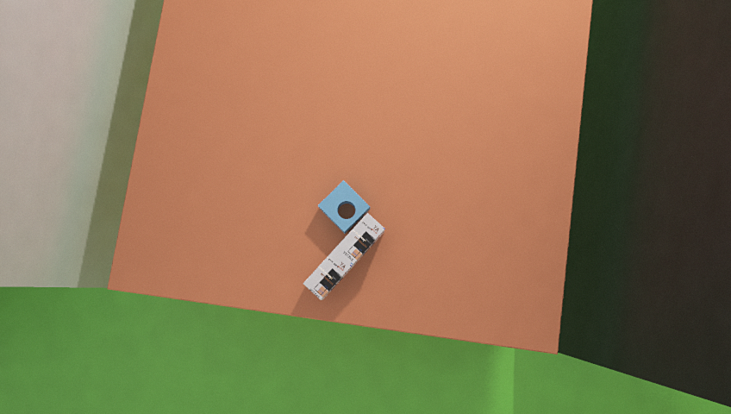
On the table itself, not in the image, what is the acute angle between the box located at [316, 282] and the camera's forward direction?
41 degrees.
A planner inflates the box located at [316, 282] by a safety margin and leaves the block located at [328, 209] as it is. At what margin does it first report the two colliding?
0.7 centimeters.
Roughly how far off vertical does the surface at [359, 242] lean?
90 degrees.
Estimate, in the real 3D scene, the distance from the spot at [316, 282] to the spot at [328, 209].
13.9 centimeters.
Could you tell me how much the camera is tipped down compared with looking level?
82 degrees.
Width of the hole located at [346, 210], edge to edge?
3.3 centimeters.
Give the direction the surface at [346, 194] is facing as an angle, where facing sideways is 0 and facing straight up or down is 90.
90 degrees.
